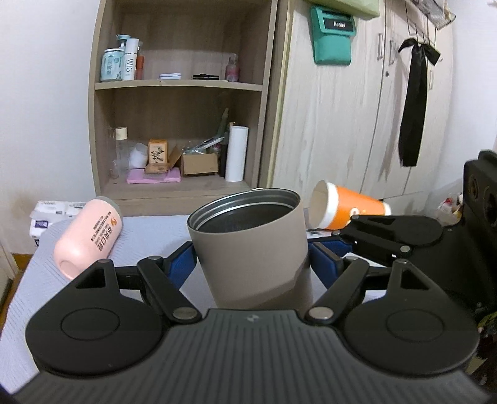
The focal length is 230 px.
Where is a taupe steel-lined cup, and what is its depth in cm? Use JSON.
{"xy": [249, 239], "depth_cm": 10.9}
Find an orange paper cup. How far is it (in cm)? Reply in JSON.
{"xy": [334, 204], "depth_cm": 33.4}
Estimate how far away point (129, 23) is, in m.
0.583
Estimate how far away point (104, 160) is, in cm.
59.6
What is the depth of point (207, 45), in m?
0.724
